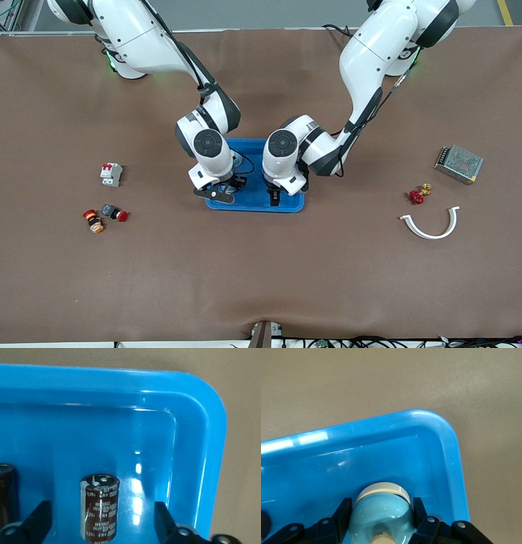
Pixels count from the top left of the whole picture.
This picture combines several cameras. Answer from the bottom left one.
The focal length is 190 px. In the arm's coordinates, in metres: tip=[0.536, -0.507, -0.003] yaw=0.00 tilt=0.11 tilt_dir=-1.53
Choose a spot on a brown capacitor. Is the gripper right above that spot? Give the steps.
Brown capacitor: at (100, 508)
Spot straight below the gripper: (102, 512)
Offset right in the picture ≈ 0.000 m
Offset up in the picture ≈ 0.020 m
Picture right, in the arm's axes = (cos(yaw), sin(yaw)) = (cos(0.00), sin(0.00)) = (1.000, 0.000)
Picture up, in the arm's axes = (-sin(yaw), cos(yaw)) = (0.000, 1.000)
Move = offset right × picture right + offset up × picture up = 0.000 × (1.000, 0.000) + 0.020 × (0.000, 1.000) = (0.000, 0.020) m
New position = tip + move = (0.536, -0.507) + (0.000, 0.020) = (0.536, -0.487) m
Length of the move = √(0.000² + 0.020²) = 0.02000 m
Lined up (within 0.02 m)? 0.02000 ≥ 0.02, so no
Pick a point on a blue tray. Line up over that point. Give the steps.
Blue tray: at (104, 376)
Spot straight below the gripper: (102, 512)
Offset right in the picture ≈ 0.006 m
Offset up in the picture ≈ 0.109 m
Picture right, in the arm's axes = (cos(yaw), sin(yaw)) = (cos(0.00), sin(0.00)) = (1.000, 0.000)
Picture up, in the arm's axes = (-sin(yaw), cos(yaw)) = (0.000, 1.000)
Move = offset right × picture right + offset up × picture up = 0.006 × (1.000, 0.000) + 0.109 × (0.000, 1.000) = (0.006, 0.109) m
New position = tip + move = (0.536, -0.507) + (0.006, 0.109) = (0.542, -0.398) m
Length of the move = √(0.006² + 0.109²) = 0.109 m
Lined up before the move (within 0.02 m)? 0.109 ≥ 0.02, so no
